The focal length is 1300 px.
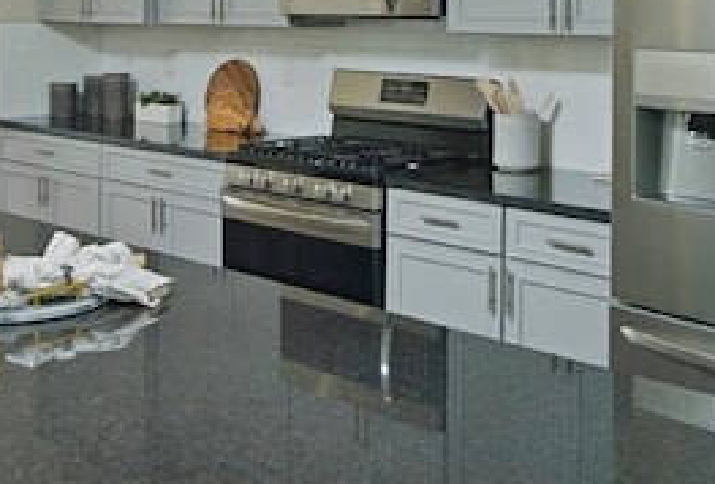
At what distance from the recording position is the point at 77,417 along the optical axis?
163 centimetres

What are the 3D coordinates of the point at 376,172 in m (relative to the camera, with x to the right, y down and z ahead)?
(0.06, -0.22, 4.12)

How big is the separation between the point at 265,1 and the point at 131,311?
2948 mm

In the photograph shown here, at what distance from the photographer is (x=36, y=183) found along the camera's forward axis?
18.4 feet

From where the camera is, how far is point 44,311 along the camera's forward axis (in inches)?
82.6

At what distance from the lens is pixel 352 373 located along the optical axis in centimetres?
189

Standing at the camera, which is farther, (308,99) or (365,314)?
(308,99)

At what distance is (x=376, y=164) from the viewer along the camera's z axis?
4.20m

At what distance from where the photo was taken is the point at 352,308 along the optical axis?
2292 millimetres

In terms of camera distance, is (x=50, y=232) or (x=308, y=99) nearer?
(x=50, y=232)

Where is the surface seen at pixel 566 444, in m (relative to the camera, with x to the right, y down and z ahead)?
(0.25, 0.24, 1.63)

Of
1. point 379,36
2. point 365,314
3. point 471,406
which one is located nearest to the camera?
point 471,406

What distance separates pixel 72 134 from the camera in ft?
17.6

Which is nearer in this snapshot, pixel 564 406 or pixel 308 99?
pixel 564 406

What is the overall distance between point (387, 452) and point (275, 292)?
0.86m

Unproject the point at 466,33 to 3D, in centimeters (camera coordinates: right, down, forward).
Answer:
(37, -72, 452)

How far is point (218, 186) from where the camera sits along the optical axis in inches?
187

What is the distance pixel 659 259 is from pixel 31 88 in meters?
3.54

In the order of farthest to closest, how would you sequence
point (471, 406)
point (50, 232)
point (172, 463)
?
point (50, 232)
point (471, 406)
point (172, 463)

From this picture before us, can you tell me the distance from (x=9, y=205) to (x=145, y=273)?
3733mm

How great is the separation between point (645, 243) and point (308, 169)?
136 cm

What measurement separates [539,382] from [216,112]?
12.2 feet

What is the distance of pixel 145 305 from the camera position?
2.20m
